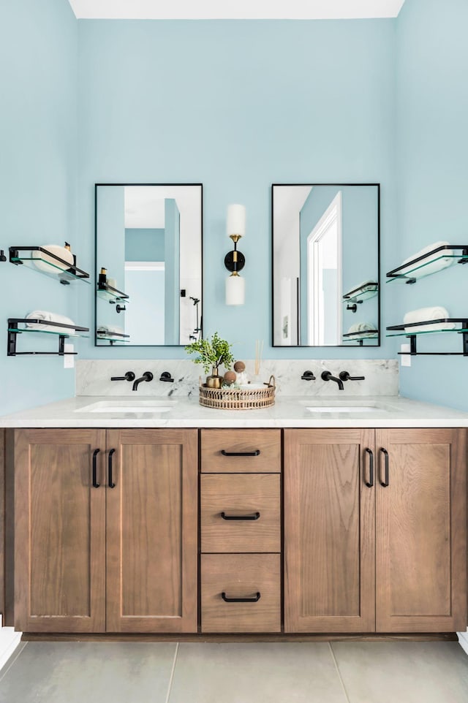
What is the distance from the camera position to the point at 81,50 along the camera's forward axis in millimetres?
2240

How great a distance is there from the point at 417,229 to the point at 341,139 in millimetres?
680

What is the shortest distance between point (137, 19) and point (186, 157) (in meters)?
0.79

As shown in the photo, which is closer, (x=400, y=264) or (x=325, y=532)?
(x=325, y=532)

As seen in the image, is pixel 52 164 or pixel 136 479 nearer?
pixel 136 479

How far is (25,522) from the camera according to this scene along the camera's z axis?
1.53 meters

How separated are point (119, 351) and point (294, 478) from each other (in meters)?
1.20

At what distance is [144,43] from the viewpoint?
7.34ft

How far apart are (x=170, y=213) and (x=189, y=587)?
1792 millimetres

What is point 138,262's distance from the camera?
2.21 metres

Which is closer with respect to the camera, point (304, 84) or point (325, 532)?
point (325, 532)

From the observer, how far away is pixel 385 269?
7.40 feet

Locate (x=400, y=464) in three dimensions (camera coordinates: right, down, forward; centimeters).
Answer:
(63, 43, 155)

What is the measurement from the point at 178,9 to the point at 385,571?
9.40 ft

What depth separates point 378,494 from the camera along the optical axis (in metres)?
1.54

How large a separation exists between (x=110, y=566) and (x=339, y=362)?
144 centimetres

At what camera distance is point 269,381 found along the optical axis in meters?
2.14

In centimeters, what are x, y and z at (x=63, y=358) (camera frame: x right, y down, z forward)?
(-88, 4, 211)

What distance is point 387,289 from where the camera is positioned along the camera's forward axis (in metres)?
2.25

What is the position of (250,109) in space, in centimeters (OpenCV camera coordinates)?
(9, -133, 224)

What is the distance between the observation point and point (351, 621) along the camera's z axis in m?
1.54
